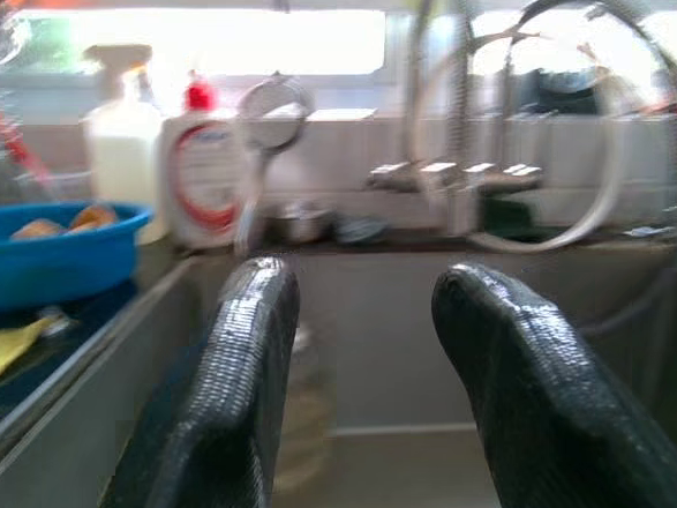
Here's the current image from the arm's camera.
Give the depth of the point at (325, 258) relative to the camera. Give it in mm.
480 mm
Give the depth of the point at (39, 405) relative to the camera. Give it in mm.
220 mm
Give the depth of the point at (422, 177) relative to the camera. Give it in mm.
460 mm
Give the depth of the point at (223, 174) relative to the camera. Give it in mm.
462 mm
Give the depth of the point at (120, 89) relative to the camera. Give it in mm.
469 mm
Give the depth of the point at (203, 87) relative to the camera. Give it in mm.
460 mm
